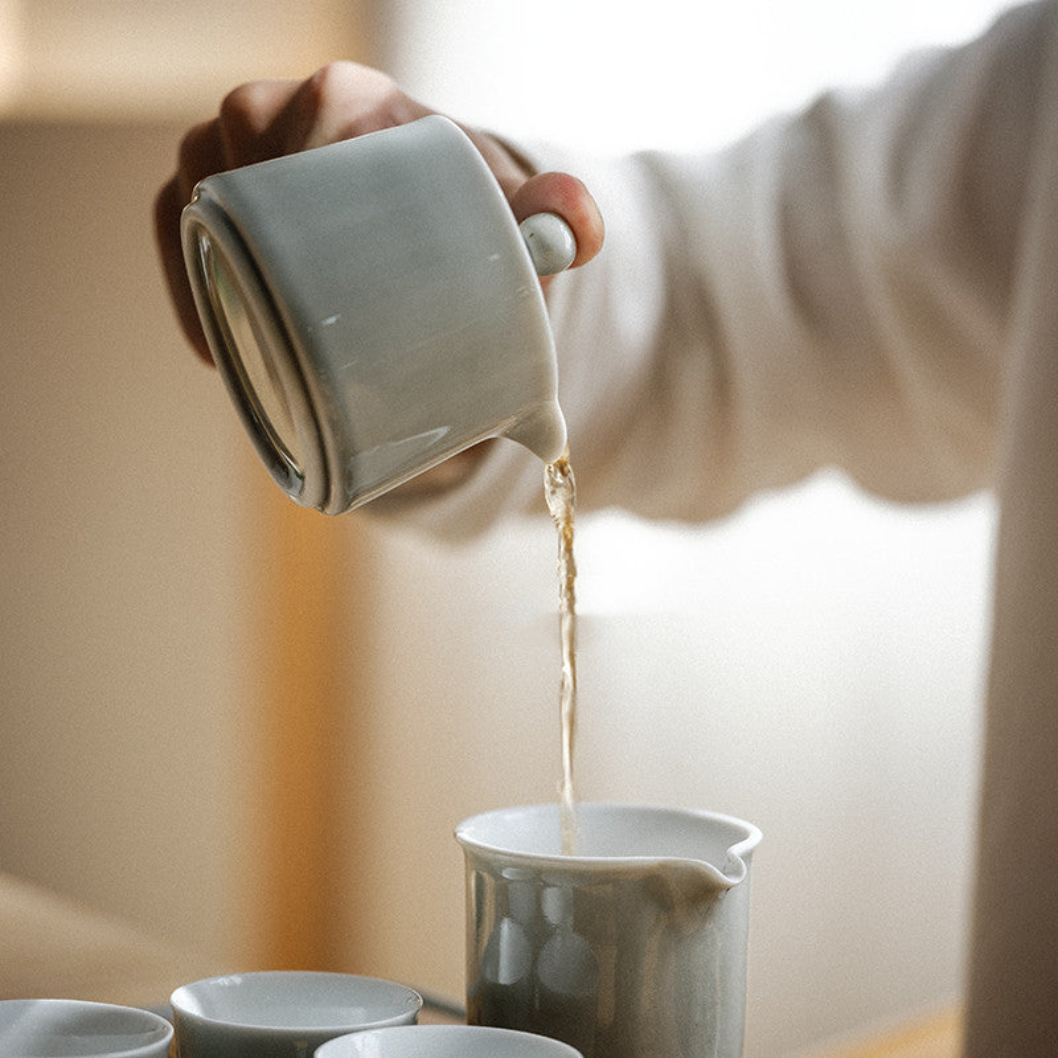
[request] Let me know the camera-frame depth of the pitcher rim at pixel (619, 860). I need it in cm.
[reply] 49.1 cm or so.
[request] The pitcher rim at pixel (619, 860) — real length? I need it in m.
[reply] I'd put the pitcher rim at pixel (619, 860) at 0.078 m.
